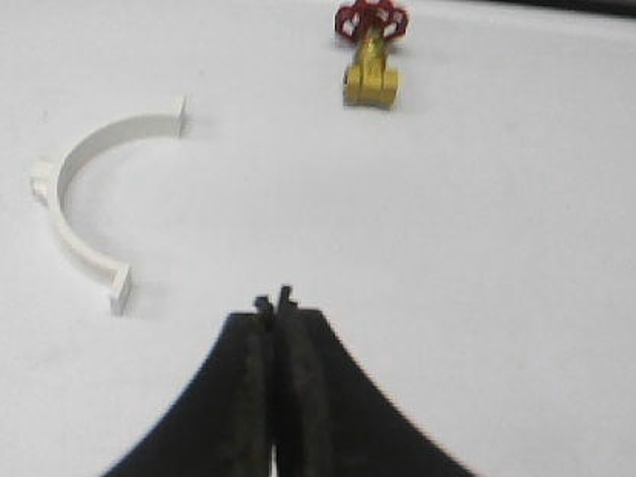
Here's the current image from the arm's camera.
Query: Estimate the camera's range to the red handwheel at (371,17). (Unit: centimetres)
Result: 51.4 cm
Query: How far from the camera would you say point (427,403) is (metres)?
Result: 0.398 m
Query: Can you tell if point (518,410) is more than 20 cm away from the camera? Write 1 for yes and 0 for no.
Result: 1
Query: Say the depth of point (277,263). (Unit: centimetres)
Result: 43.3 cm
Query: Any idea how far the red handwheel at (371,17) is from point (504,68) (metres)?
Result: 0.110 m
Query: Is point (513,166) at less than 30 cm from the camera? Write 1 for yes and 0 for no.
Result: 0
